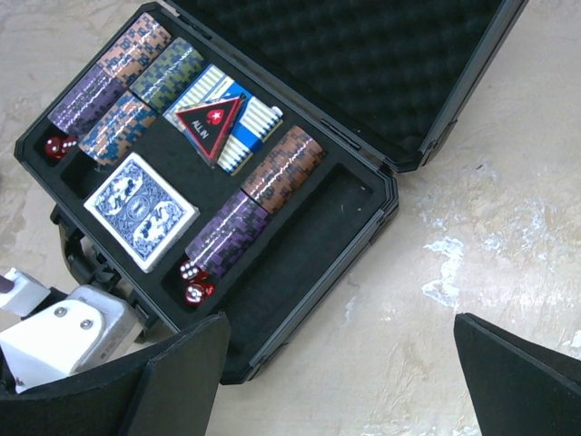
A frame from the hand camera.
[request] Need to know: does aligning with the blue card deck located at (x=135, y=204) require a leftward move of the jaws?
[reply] Yes
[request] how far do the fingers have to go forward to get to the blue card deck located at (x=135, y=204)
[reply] 18.1 centimetres
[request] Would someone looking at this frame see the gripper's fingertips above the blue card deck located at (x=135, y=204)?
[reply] No
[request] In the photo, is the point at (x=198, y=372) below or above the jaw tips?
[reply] Below
